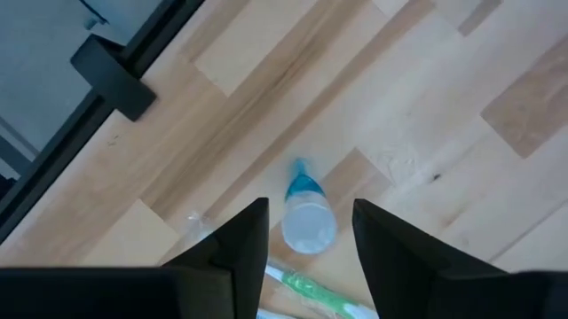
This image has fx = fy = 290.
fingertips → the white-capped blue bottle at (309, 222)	10 millimeters
